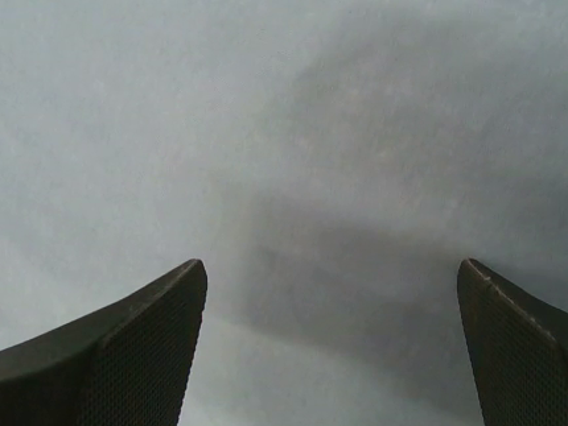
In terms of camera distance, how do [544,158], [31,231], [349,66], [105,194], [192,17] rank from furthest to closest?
[31,231] > [105,194] > [192,17] > [349,66] > [544,158]

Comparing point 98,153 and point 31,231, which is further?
point 31,231

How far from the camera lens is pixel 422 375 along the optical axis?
0.156 meters

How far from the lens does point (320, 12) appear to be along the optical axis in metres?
0.162

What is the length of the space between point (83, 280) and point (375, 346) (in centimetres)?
12.3

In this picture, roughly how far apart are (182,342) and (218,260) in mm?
59

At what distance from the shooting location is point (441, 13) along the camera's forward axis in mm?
145

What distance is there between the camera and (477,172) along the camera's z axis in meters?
0.144

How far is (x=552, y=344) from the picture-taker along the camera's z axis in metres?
0.082

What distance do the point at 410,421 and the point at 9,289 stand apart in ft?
0.589

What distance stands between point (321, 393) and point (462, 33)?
4.79 inches

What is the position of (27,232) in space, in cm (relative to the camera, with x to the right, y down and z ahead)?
(-10.8, 0.8, 23.0)

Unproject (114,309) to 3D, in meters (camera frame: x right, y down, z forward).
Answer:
(-0.034, 0.019, 0.108)

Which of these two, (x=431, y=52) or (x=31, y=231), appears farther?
(x=31, y=231)

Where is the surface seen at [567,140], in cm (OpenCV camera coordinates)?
(7.6, -2.0, 13.3)

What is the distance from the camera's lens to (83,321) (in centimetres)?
10.3

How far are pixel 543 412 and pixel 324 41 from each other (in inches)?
4.79

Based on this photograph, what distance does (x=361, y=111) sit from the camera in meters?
0.159

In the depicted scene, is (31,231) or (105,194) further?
(31,231)

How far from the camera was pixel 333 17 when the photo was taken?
0.526ft

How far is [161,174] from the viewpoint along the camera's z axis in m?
0.196

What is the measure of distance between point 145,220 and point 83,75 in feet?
0.207

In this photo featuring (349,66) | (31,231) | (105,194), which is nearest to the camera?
(349,66)
